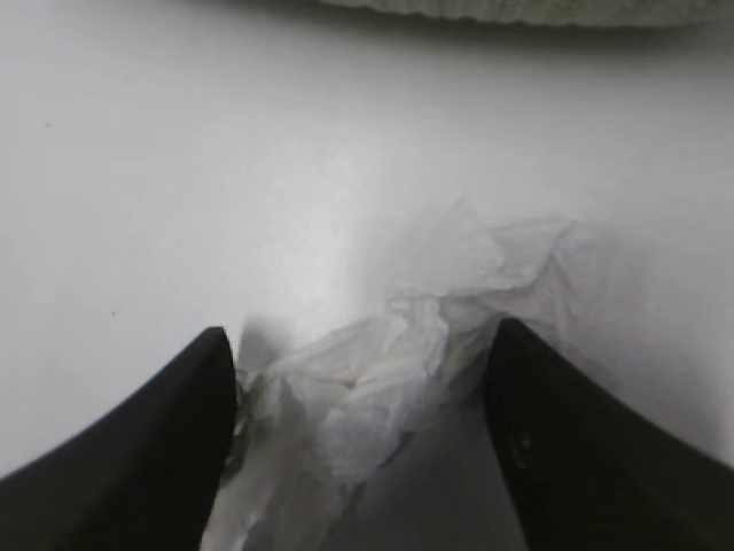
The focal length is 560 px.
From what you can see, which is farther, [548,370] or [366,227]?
[366,227]

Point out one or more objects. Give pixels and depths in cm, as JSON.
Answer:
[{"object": "wad", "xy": [390, 369], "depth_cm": 11.3}]

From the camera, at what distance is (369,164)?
4.62 inches

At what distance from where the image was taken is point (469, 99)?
0.115 meters

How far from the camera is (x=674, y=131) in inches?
4.35

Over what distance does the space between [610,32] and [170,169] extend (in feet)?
0.320

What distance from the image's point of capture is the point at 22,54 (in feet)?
0.424

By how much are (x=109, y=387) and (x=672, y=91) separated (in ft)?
0.435

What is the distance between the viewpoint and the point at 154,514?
7.8 cm

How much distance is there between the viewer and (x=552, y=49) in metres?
0.115

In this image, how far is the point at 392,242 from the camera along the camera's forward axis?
117mm

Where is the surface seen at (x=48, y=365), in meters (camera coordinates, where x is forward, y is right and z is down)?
(0.125, -0.071, 0.024)

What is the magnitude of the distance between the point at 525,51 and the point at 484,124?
0.056 ft

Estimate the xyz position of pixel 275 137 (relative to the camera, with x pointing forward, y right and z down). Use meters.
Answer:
(0.123, -0.020, -0.026)

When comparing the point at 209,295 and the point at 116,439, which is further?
the point at 209,295

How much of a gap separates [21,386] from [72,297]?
0.022m

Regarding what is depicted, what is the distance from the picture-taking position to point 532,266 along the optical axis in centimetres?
11.3
